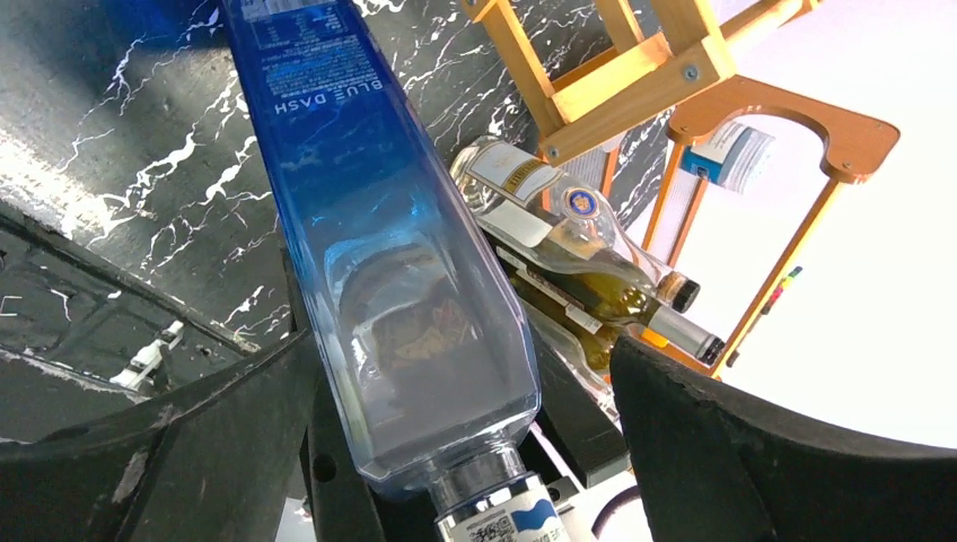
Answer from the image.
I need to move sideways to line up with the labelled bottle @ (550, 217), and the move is 7.5 cm to the right.
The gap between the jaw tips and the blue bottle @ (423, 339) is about 2.4 cm.
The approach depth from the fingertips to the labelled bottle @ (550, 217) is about 24.0 cm.
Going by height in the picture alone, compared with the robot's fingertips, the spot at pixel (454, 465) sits lower.
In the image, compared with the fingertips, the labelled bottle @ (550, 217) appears higher.
